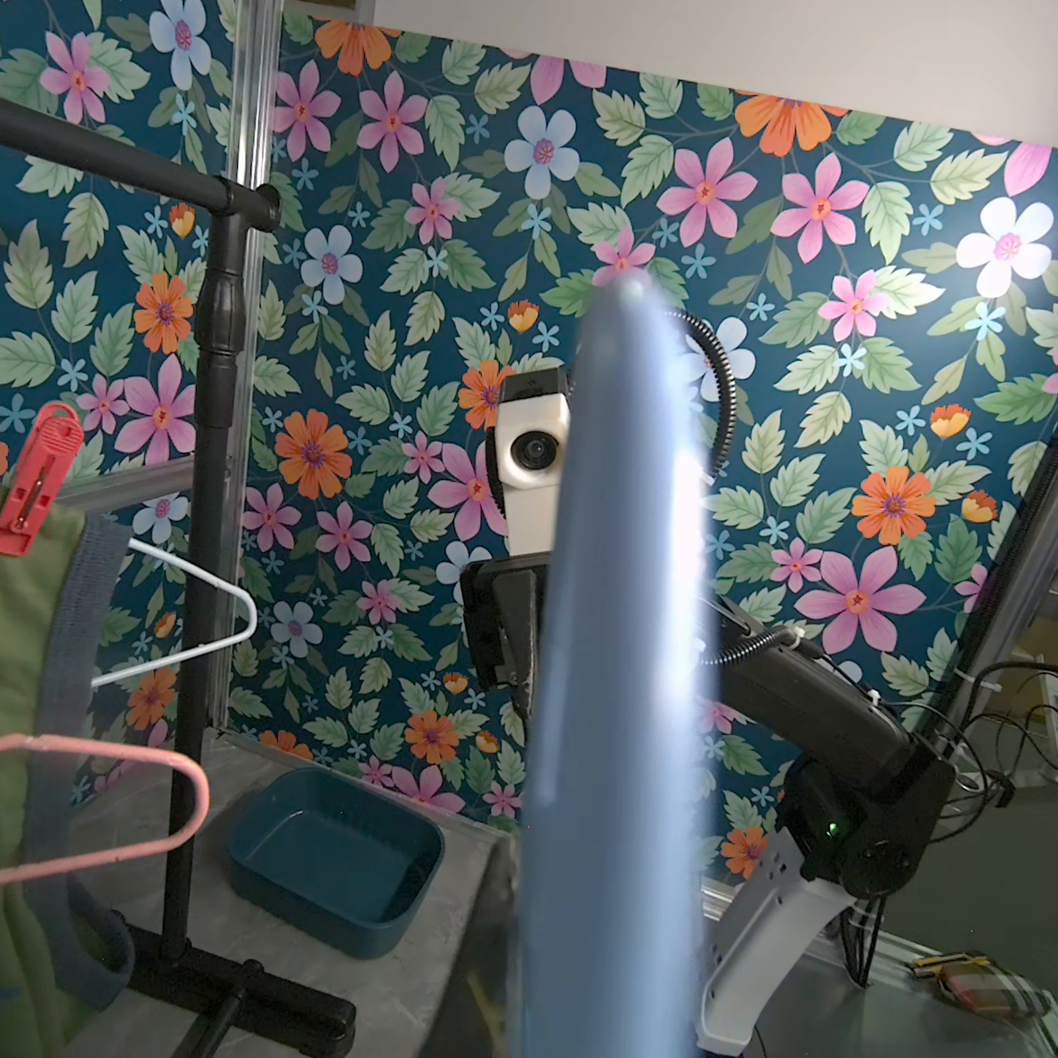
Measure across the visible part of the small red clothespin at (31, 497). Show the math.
Real size ≈ 6.0 cm
Edge pixels: (7, 554), (70, 406)
Size in pixels = √((70 - 7)² + (554 - 406)²) = 161 px
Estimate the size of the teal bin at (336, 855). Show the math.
Real size ≈ 24.9 cm
Edge pixels: (247, 811), (419, 903)
Size in pixels = √((419 - 247)² + (903 - 811)²) = 195 px
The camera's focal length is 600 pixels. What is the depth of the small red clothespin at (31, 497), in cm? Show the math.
Distance from the camera = focal length · real size / size in pixels = 600 · 6.0 / 161 = 22.4 cm
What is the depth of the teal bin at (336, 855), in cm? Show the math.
Distance from the camera = focal length · real size / size in pixels = 600 · 24.9 / 195 = 76.6 cm
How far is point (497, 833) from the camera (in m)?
0.94
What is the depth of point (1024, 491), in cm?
67.5
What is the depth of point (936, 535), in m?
0.71
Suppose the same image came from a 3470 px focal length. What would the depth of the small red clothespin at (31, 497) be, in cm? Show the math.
Distance from the camera = focal length · real size / size in pixels = 3470 · 6.0 / 161 = 129.3 cm
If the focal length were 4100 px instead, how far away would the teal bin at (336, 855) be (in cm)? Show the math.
Distance from the camera = focal length · real size / size in pixels = 4100 · 24.9 / 195 = 523.5 cm
